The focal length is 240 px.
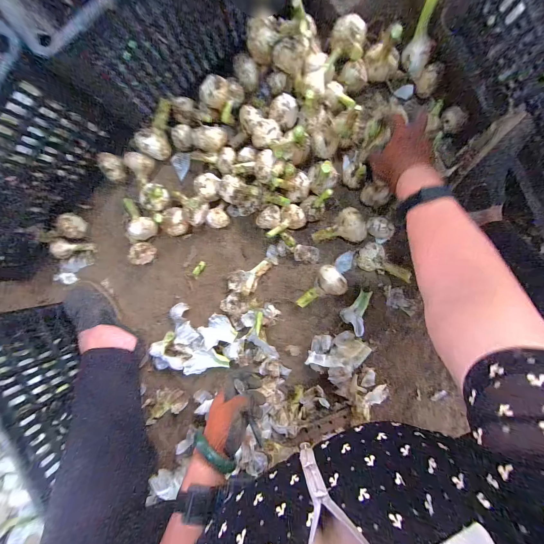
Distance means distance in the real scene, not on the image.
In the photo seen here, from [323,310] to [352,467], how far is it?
332 millimetres

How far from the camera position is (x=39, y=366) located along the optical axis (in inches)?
17.56

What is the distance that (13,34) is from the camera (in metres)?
0.29

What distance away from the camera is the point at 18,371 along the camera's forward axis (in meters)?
0.41

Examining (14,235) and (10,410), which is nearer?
(10,410)

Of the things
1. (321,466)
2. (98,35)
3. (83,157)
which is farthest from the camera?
(83,157)

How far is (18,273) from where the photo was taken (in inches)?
20.86

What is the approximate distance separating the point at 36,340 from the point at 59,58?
0.47m

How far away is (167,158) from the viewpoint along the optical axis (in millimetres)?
495

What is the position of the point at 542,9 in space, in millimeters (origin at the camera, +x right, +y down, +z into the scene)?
(319, -309, 281)

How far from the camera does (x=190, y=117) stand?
1.539 feet

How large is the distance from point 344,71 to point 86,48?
16.25 inches

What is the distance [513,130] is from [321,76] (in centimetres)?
30.3

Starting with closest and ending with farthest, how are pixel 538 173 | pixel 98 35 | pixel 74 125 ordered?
pixel 98 35
pixel 538 173
pixel 74 125

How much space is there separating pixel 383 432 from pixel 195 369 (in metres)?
0.42

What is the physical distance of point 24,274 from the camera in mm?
538

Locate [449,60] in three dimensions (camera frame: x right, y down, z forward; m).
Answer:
(0.300, -0.357, 0.403)

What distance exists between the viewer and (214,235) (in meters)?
0.52

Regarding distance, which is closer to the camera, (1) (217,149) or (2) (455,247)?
(2) (455,247)

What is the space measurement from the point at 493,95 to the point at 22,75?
26.51 inches

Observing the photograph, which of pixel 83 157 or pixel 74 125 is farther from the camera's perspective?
pixel 83 157

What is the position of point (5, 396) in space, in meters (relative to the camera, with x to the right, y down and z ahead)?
(-0.420, 0.197, 0.376)

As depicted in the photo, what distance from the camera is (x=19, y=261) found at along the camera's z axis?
0.52 metres
